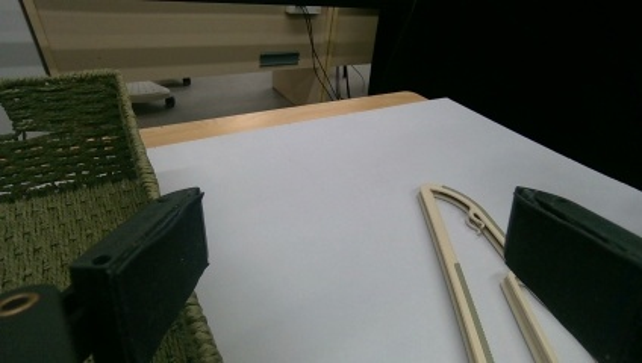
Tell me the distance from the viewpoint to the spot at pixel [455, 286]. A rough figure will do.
approximately 295 millimetres
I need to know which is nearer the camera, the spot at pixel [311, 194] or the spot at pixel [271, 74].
the spot at pixel [311, 194]
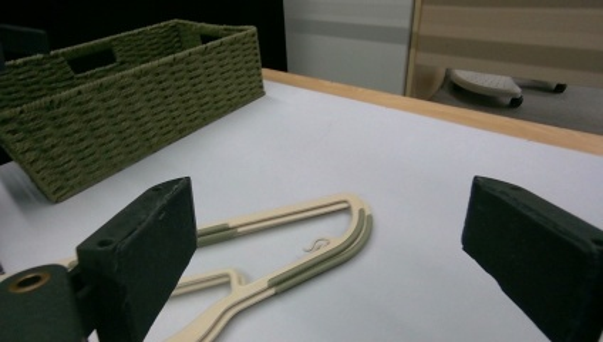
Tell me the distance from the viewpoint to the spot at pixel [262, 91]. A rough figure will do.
approximately 586 millimetres
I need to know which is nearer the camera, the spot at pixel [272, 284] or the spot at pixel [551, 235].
the spot at pixel [551, 235]
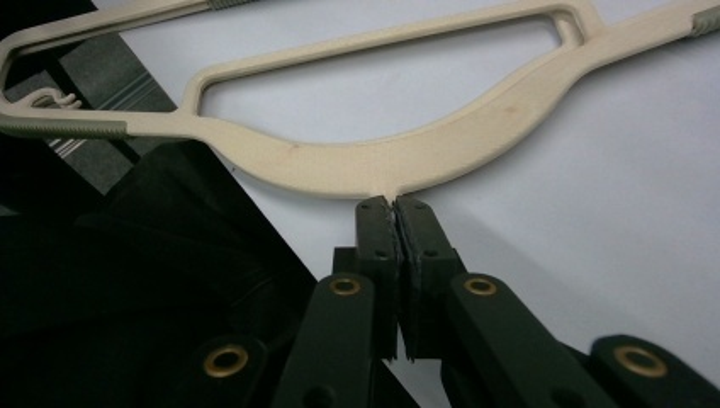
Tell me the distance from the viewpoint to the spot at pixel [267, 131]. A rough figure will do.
approximately 141 millimetres
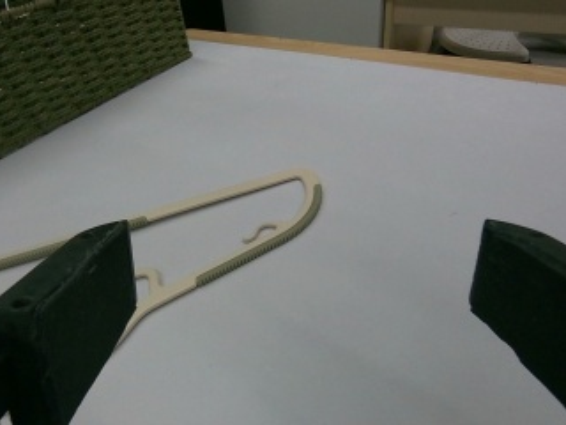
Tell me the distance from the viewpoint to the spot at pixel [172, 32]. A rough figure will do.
approximately 510 millimetres
